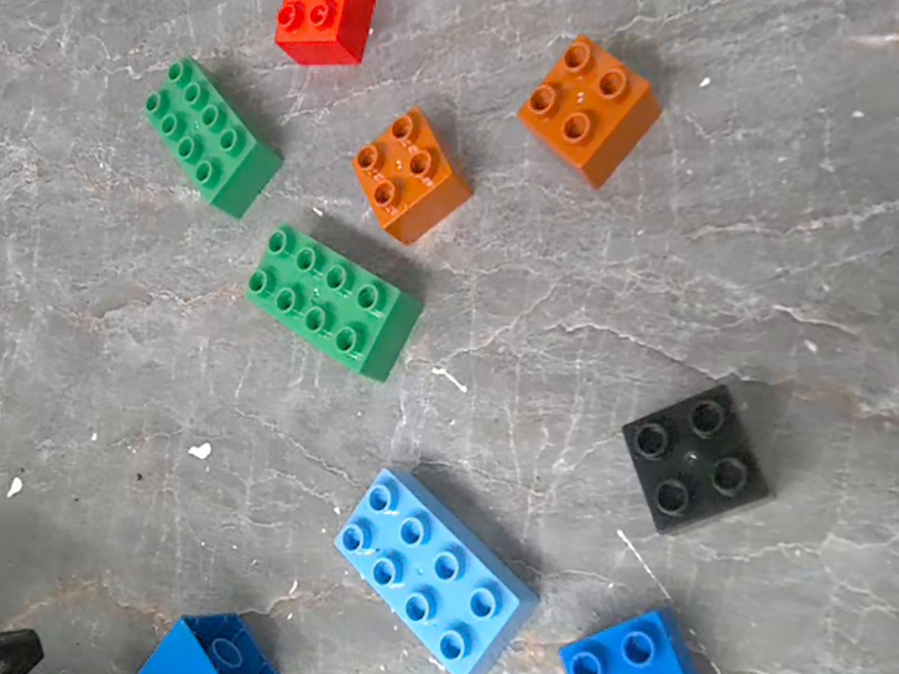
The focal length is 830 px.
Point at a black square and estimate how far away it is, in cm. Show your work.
Pixel: (689, 449)
Opposite edges: (639, 482), (747, 439)
Size in pixels = sqrt((747 - 639)**2 + (482 - 439)**2) = 116 px
Physical size ~ 3.1 cm
Depth = focal length * physical size / size in pixels = 830 * 3.1 / 116 = 22.2 cm
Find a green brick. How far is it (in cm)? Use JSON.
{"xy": [343, 309], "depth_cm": 30.2}
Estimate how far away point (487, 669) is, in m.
0.273
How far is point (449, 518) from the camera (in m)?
0.278
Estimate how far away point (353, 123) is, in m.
0.336
